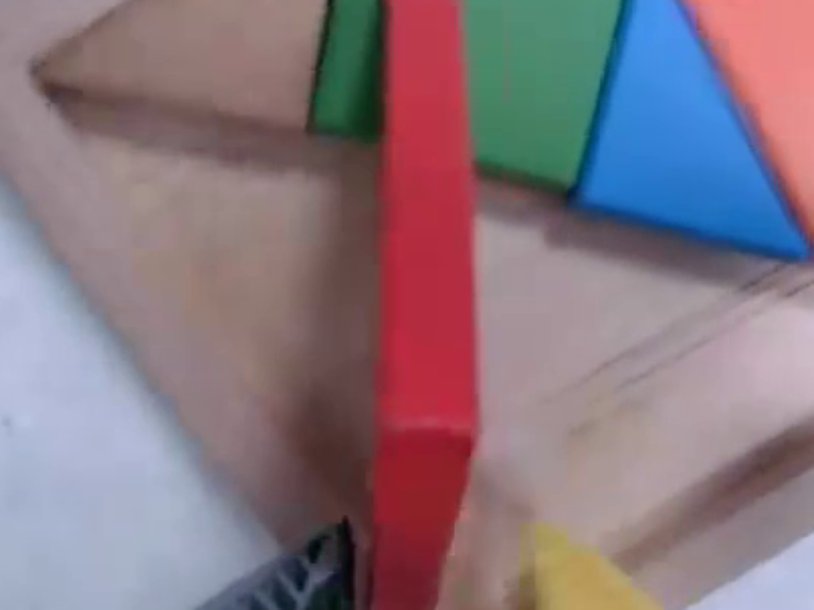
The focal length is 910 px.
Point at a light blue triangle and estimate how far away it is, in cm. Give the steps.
Position in the image: (673, 162)
Edge pixels: (579, 177), (734, 99)
Span in the image = √((734 - 579)² + (177 - 99)²) = 174 px
Real span ≈ 2.2 cm
Depth = focal length · real span / span in the image = 910 · 2.2 / 174 = 11.5 cm
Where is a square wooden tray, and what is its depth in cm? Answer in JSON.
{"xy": [691, 402], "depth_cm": 13.3}
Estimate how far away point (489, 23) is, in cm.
11.4
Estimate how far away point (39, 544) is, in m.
0.134
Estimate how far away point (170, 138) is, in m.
0.122
